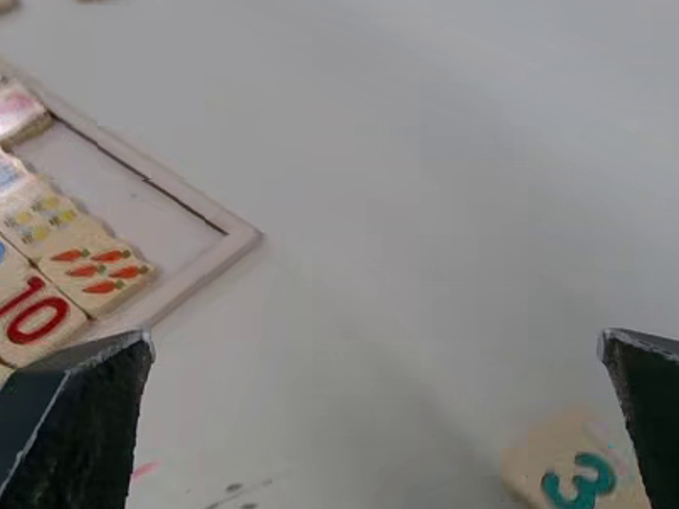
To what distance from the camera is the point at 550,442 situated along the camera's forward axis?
18.5 centimetres

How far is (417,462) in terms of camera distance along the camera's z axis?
0.182 m

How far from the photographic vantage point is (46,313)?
0.214 m

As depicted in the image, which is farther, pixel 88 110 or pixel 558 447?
pixel 88 110

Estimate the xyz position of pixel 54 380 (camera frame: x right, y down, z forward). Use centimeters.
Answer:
(-3.1, 1.4, 7.1)

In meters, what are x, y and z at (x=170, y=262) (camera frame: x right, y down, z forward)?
(-0.060, 0.003, 0.234)

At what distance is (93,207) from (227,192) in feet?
0.170

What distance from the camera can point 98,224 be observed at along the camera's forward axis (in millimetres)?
242

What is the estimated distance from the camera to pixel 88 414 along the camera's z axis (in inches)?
2.91

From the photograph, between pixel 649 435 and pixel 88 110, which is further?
pixel 88 110

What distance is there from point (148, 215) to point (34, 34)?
0.163 metres

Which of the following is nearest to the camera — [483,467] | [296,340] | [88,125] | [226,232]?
[483,467]

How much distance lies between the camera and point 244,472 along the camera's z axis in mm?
180

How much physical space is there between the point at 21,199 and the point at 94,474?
0.207 meters

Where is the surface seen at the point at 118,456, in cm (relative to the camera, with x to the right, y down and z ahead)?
(-2.9, 2.6, 8.2)

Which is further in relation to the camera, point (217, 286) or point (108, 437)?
point (217, 286)

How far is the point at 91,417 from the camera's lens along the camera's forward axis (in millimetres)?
74

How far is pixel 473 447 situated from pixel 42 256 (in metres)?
0.160

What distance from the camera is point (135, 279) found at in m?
0.224

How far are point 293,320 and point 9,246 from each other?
10.9 cm

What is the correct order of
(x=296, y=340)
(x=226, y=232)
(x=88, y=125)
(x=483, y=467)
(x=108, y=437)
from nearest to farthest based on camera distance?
(x=108, y=437) < (x=483, y=467) < (x=296, y=340) < (x=226, y=232) < (x=88, y=125)

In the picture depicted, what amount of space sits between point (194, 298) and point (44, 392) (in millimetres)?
155

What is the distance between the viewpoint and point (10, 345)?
0.205m
